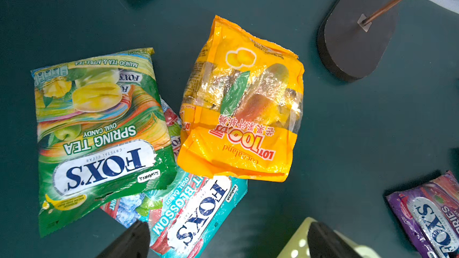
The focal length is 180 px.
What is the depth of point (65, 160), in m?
0.181
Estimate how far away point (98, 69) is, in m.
0.202
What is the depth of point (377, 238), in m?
0.289
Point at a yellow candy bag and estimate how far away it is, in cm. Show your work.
Location: (241, 105)
Edge pixels: (185, 90), (301, 116)
Size in the image = √((301 − 185)² + (116 − 90)²) = 119 px
Actual size ≈ 14.4 cm
Depth = focal length × actual size ÷ size in the image = 180 × 14.4 ÷ 119 = 21.8 cm
